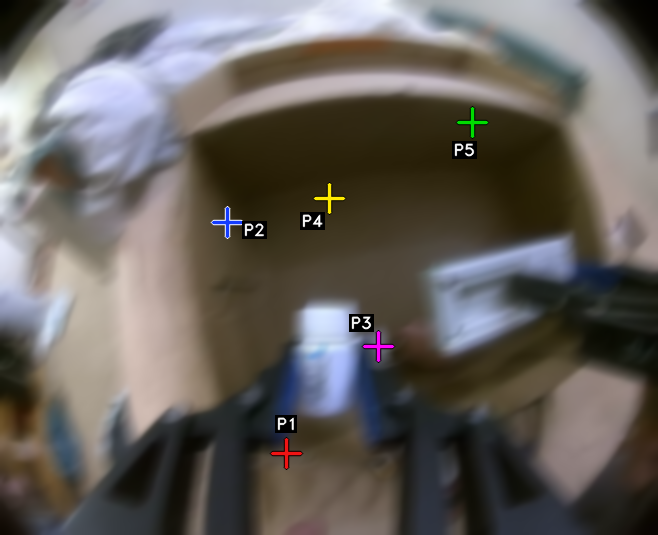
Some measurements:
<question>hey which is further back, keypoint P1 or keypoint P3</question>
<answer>keypoint P3</answer>
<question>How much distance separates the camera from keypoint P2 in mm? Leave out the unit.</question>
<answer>156</answer>
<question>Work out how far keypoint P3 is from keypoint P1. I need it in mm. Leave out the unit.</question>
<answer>100</answer>
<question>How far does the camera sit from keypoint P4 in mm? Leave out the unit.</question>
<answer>207</answer>
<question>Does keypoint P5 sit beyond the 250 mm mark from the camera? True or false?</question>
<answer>False.</answer>
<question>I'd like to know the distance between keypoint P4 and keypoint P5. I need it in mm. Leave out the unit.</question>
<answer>131</answer>
